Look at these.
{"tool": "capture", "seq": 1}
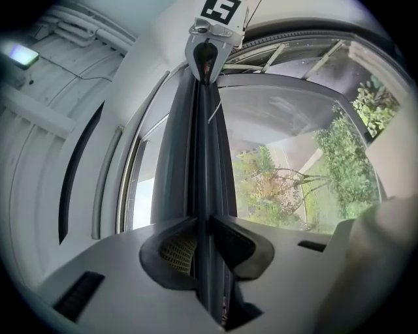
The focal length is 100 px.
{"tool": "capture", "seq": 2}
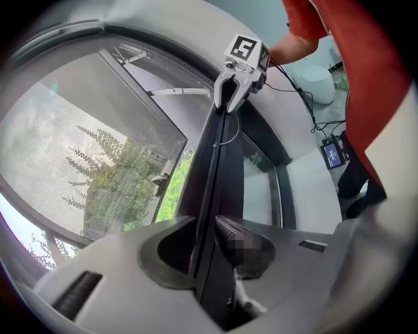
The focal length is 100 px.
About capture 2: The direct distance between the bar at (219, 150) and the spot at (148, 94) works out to 524 millimetres.
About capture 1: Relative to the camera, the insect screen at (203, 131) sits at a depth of 142 millimetres.
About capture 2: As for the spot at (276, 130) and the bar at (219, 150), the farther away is the spot at (276, 130).
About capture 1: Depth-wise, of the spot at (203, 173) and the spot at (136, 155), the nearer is the spot at (203, 173).
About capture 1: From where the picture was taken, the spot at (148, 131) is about 594 millimetres away.
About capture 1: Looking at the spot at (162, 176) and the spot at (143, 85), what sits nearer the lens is the spot at (162, 176).
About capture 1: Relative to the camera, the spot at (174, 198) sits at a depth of 110 millimetres.
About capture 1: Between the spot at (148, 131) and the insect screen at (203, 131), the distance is 634 millimetres.
